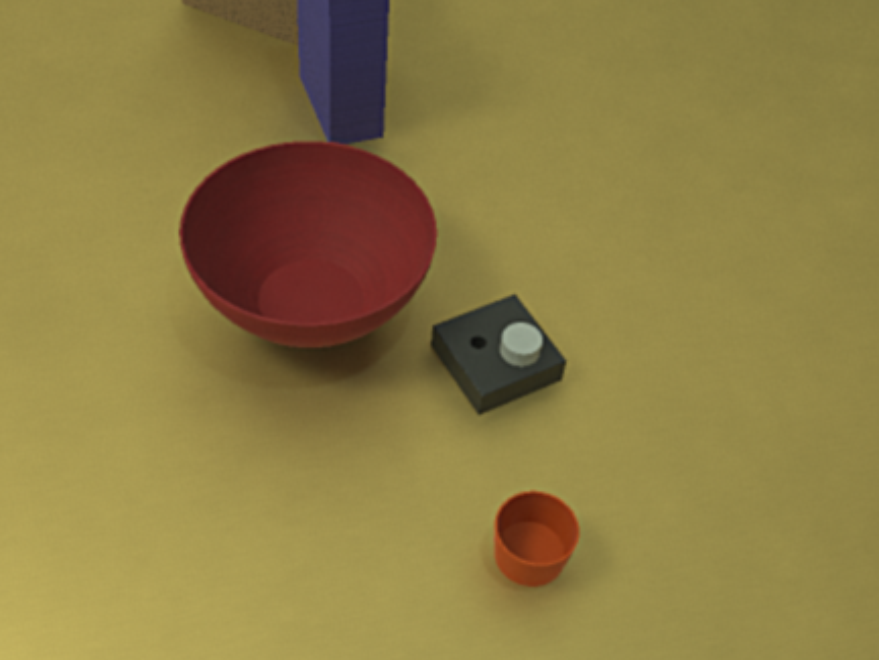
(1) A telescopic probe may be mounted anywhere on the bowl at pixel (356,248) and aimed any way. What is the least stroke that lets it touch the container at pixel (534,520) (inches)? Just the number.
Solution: 5.3
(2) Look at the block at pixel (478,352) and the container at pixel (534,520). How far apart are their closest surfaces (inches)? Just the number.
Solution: 3.1
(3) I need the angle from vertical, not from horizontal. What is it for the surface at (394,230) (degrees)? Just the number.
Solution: 34
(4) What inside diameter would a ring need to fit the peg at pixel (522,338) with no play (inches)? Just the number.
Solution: 1.0
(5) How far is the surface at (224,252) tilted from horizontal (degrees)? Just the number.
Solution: 52
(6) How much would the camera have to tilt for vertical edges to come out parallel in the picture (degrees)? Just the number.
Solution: 50
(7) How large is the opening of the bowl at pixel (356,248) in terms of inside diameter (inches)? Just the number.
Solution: 6.3
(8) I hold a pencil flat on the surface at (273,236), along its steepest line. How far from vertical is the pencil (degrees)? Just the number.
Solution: 44
